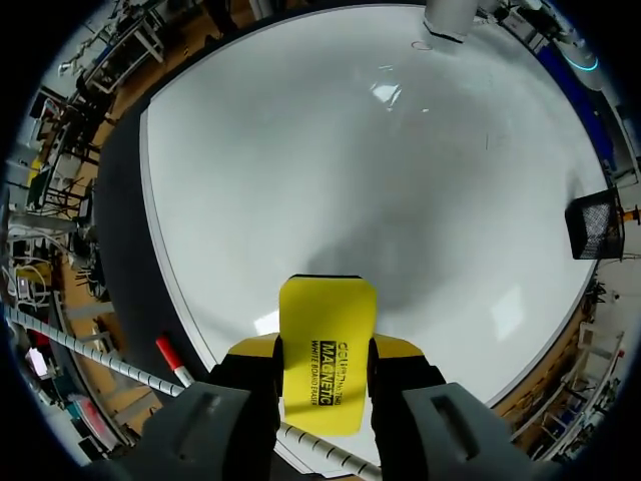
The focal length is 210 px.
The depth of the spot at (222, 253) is 16 centimeters.
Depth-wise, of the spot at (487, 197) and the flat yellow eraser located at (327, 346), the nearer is the flat yellow eraser located at (327, 346).
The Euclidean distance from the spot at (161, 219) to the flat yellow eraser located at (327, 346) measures 19 centimeters.
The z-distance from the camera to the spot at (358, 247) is 15 centimeters.
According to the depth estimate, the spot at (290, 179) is 16 centimeters from the camera.
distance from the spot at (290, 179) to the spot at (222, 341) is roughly 15 centimeters
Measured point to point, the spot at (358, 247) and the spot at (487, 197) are 13 centimeters apart.
